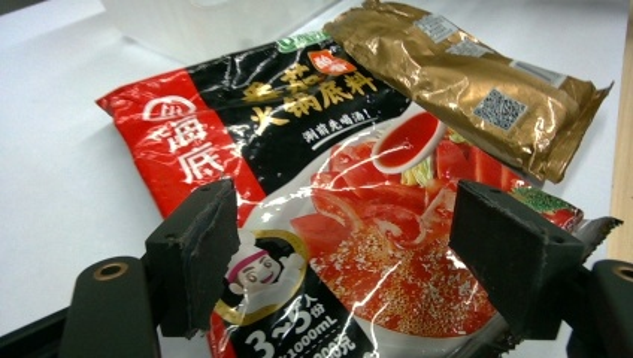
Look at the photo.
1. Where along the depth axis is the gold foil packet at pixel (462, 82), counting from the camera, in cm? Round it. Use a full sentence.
In this image, the depth of the gold foil packet at pixel (462, 82) is roughly 19 cm.
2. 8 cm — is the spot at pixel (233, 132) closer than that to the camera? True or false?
False.
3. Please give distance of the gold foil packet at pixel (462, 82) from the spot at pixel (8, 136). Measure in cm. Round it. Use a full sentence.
The spot at pixel (8, 136) lies at a distance from the gold foil packet at pixel (462, 82) of about 28 cm.
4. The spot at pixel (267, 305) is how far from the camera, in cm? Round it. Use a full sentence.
The distance from the camera to the spot at pixel (267, 305) is 10 cm.
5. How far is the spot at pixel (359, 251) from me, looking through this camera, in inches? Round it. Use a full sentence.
The spot at pixel (359, 251) appears at a camera distance of 4 in.
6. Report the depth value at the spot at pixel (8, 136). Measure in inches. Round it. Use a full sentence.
In this image, the depth of the spot at pixel (8, 136) is roughly 8 in.
